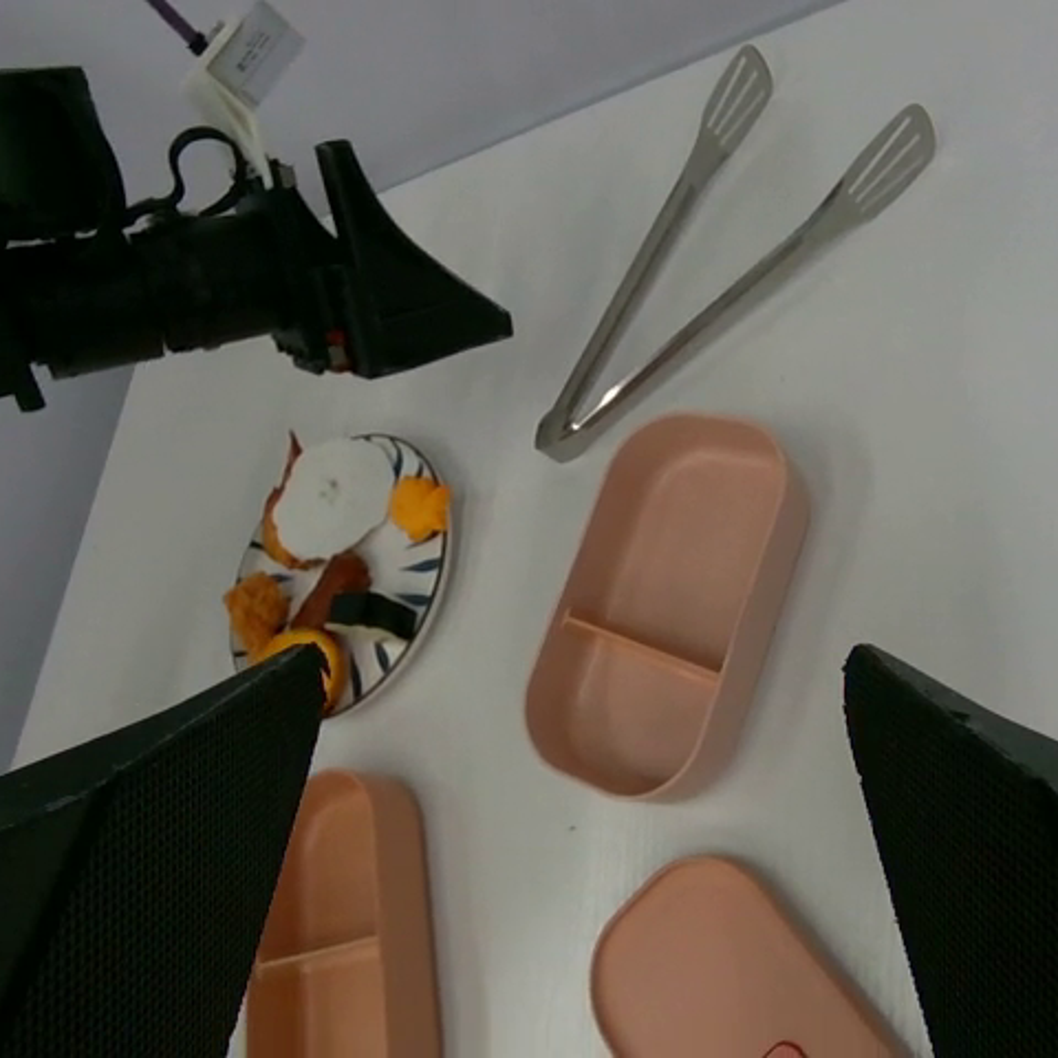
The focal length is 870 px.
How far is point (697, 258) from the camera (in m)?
0.53
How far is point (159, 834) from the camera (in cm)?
9.2
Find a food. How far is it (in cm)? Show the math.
Position in the image: (258, 607)
Edge pixels: (231, 627), (282, 593)
Apparent size = √((282 - 231)² + (627 - 593)²) = 61 px
Real size ≈ 4.0 cm
Distance from the camera = focal length · real size / apparent size = 870 · 4.0 / 61 = 57.0 cm
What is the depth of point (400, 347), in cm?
40.2
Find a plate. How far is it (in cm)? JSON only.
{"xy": [406, 571], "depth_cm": 55.6}
